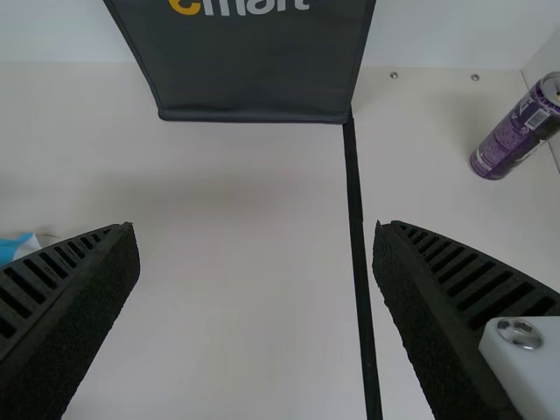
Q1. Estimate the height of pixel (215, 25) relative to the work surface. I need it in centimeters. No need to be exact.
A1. ~16 centimeters

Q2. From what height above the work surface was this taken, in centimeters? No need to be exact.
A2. ~43 centimeters

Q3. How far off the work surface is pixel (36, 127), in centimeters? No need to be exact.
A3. ~0 centimeters

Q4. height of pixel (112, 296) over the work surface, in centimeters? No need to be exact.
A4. ~34 centimeters

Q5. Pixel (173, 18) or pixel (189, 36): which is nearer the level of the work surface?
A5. Pixel (189, 36)

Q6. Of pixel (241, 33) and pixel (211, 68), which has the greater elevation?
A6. Pixel (241, 33)

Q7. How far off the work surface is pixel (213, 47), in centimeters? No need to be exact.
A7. ~13 centimeters

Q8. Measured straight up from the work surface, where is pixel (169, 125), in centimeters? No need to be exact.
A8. ~0 centimeters

